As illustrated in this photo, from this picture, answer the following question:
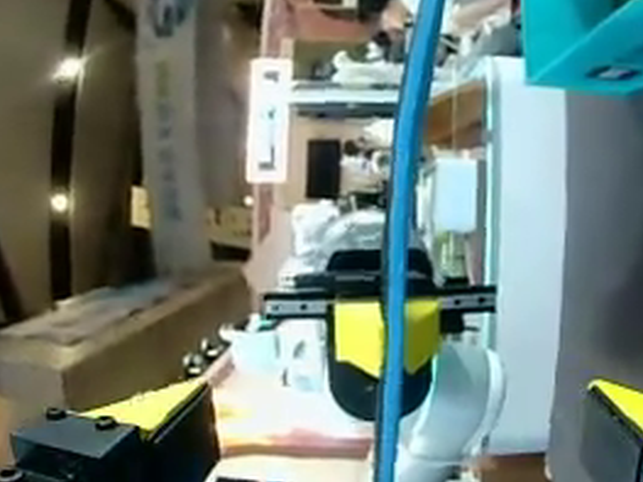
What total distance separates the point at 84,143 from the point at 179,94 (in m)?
1.598

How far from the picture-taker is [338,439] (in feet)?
15.219

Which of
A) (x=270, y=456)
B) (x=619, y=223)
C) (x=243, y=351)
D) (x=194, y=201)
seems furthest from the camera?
(x=194, y=201)

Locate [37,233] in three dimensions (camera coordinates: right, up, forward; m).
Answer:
(-3.711, 0.030, 5.983)

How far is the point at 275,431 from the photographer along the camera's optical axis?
4.687m

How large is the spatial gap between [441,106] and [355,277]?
1201 millimetres

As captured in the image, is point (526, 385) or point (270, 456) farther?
point (270, 456)

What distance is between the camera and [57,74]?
5.890 meters

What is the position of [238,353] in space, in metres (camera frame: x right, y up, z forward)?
(-0.363, -0.481, 2.160)

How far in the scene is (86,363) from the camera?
5.077 meters

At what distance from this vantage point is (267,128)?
22.079 feet

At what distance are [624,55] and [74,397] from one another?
5.676 meters

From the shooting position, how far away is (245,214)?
710.2 cm

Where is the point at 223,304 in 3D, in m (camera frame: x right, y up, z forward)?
(-1.343, -0.869, 6.921)

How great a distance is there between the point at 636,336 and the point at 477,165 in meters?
0.881

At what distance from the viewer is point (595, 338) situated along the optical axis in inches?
26.11

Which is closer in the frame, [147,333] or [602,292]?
[602,292]

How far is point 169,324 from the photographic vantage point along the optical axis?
6.287 m

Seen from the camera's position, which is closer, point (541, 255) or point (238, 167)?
point (541, 255)

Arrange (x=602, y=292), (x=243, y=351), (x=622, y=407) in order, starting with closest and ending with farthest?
(x=622, y=407)
(x=602, y=292)
(x=243, y=351)

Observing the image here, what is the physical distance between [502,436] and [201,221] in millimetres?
6109

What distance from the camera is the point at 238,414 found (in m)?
4.763

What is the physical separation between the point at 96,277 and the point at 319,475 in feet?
15.075
